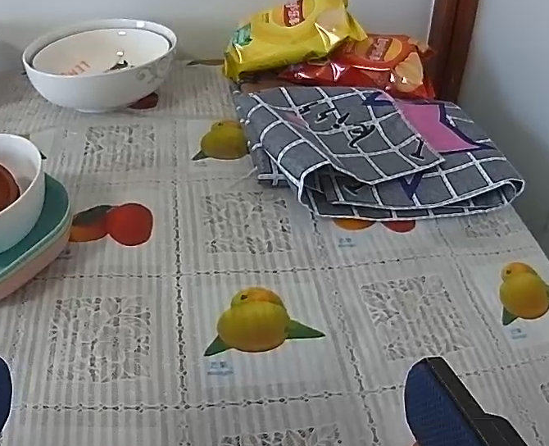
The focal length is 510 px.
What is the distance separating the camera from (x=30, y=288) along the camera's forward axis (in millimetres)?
370

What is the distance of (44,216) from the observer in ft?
1.23

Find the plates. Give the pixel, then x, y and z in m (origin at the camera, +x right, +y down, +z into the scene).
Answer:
(3,272), at (-0.197, 0.037, 0.331)

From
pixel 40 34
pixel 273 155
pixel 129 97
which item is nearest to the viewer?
pixel 273 155

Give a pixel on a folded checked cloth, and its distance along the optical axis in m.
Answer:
[372, 153], 0.505 m

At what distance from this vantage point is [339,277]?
0.42 metres

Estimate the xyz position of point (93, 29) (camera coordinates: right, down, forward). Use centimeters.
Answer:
(-24.8, -27.2, 63.7)

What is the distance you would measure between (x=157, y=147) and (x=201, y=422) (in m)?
0.32

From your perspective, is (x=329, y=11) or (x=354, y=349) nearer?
(x=354, y=349)

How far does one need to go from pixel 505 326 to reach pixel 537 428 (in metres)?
0.10

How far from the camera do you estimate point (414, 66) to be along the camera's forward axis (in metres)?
0.59

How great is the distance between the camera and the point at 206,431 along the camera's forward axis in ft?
0.99

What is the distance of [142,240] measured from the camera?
42.4 centimetres

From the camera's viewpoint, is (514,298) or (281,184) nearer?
(514,298)

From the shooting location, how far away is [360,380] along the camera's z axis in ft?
1.12

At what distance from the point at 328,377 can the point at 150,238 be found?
19.4 centimetres

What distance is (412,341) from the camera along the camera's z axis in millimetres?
368

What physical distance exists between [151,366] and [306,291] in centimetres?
13.8

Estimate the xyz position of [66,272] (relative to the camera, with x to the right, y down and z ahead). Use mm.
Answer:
(-169, 41, 387)
